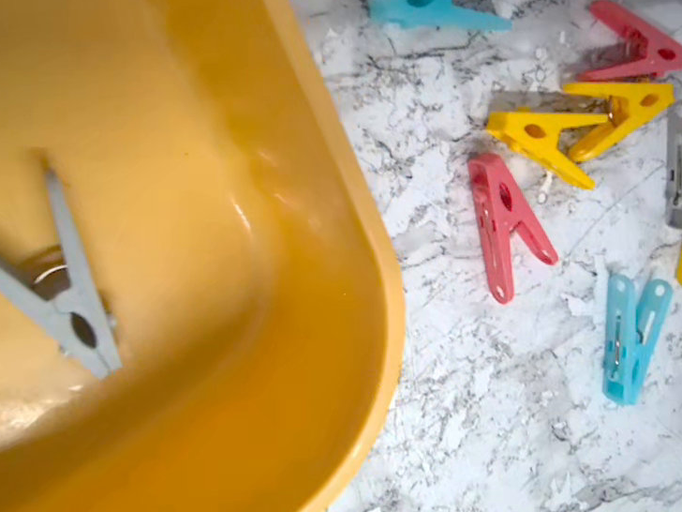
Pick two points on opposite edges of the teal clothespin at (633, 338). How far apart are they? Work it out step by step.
Physical size ~ 4.5 cm
Opposite edges: (625, 403), (639, 297)
Size in pixels = sqrt((639 - 625)**2 + (403 - 297)**2) = 107 px
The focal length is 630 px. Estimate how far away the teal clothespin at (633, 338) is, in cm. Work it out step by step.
Depth = focal length * physical size / size in pixels = 630 * 4.5 / 107 = 26.5 cm
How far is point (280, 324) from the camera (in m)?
0.195
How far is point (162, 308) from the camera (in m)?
0.191
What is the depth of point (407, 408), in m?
0.241
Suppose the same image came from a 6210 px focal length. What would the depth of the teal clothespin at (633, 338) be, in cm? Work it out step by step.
Depth = focal length * physical size / size in pixels = 6210 * 4.5 / 107 = 261.2 cm
